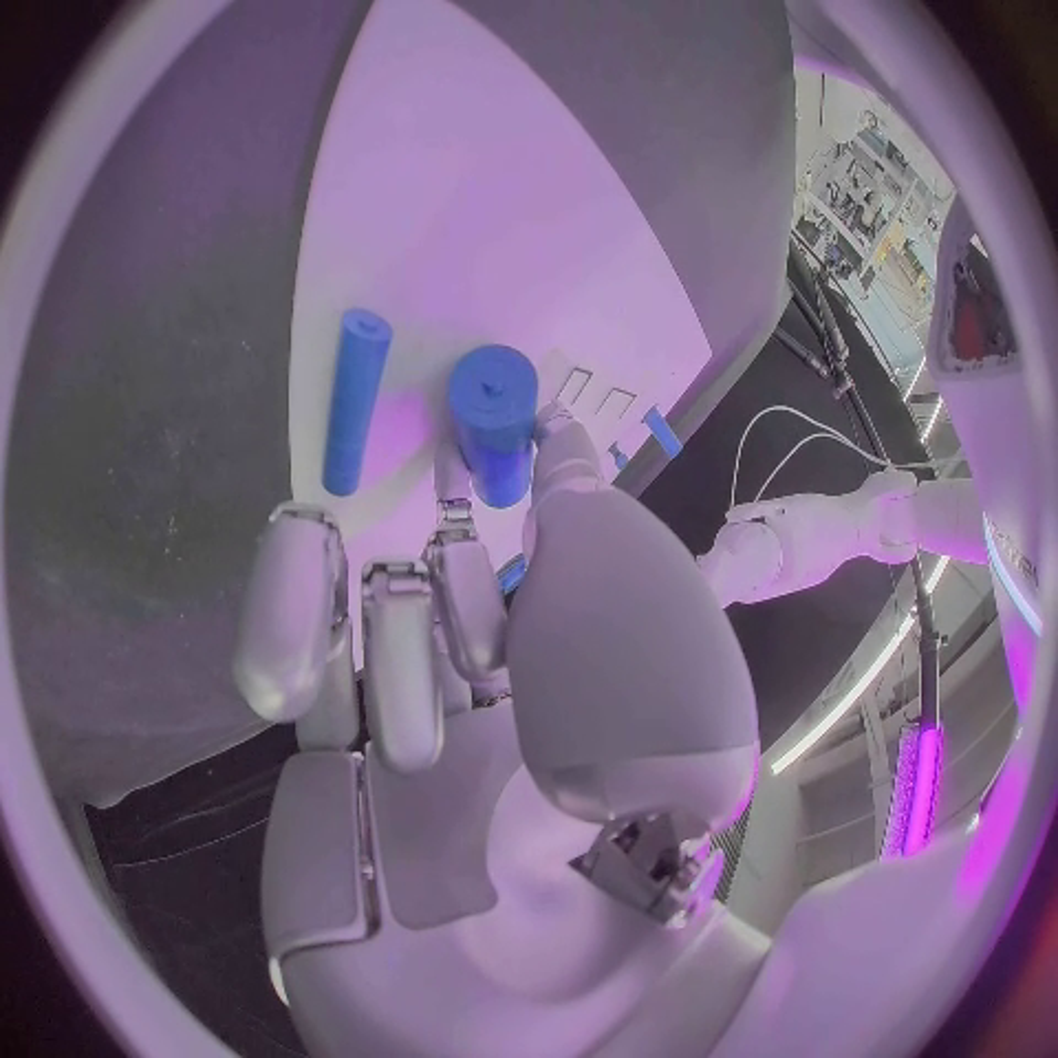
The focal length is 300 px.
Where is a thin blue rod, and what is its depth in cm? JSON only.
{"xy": [351, 395], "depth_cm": 7.1}
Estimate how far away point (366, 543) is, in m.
0.148
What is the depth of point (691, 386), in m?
0.338
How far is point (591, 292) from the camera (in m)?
0.121
